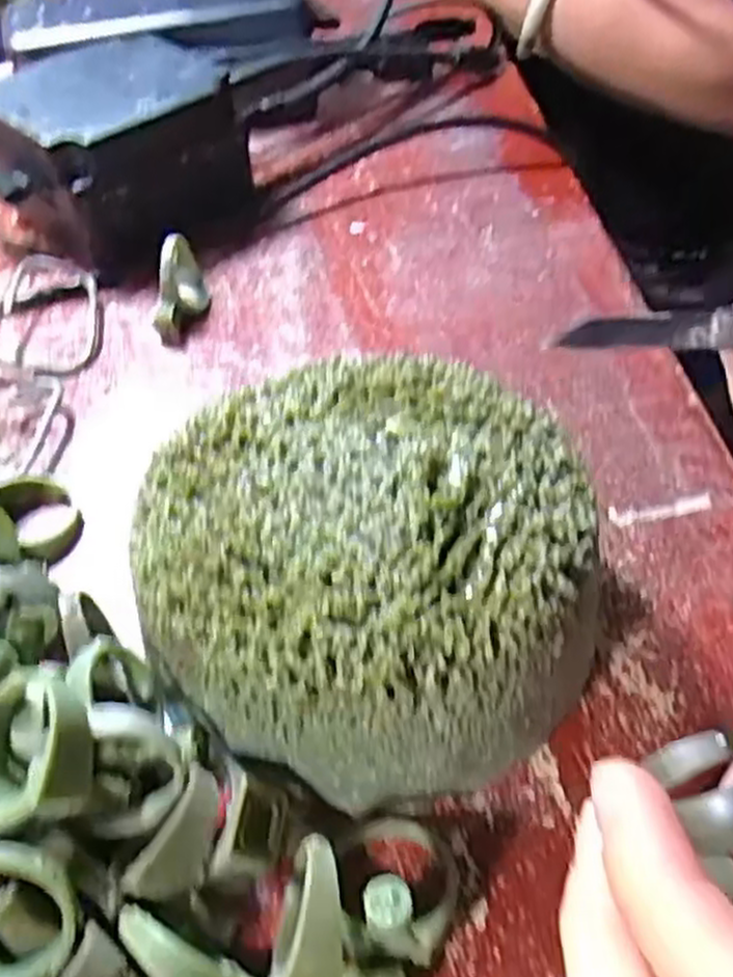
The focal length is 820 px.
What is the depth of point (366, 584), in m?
0.167
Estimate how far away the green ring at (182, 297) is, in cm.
28.5
